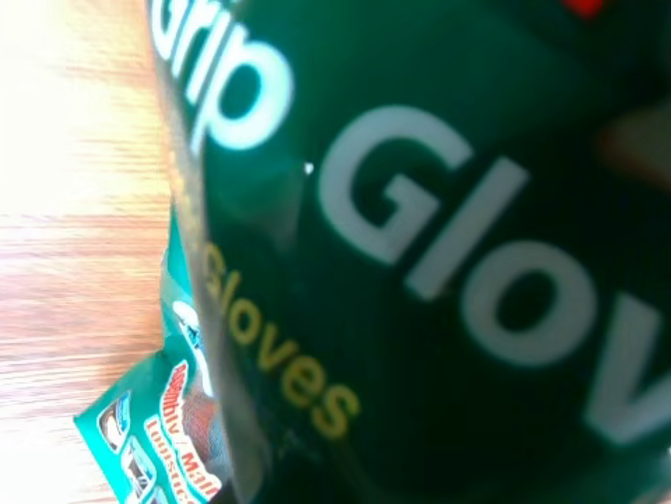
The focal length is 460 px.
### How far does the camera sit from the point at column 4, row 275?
17.4 cm

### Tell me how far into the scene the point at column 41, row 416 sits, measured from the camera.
18.6 cm

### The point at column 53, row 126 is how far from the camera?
17.2 cm

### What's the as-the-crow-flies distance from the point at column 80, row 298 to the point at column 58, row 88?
8.2 cm

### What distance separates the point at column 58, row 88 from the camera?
17.1 cm

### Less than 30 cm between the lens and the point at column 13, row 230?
yes

